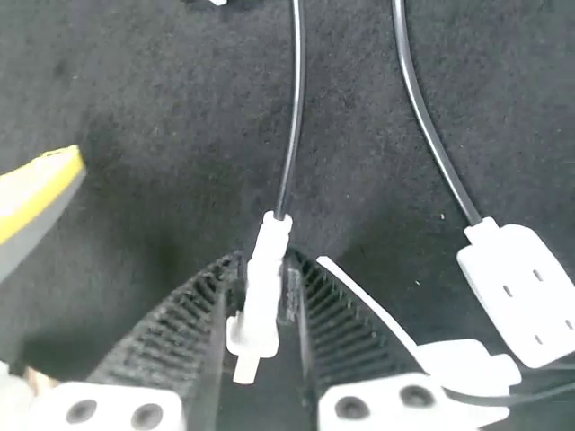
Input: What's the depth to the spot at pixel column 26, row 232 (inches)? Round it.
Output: Approx. 5 inches
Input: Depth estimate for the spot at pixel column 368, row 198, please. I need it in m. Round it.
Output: Approx. 0.18 metres
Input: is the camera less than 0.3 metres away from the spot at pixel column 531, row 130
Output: Yes
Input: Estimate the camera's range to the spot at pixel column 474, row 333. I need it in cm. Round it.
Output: Approx. 18 centimetres
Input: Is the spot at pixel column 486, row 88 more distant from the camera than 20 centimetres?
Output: No
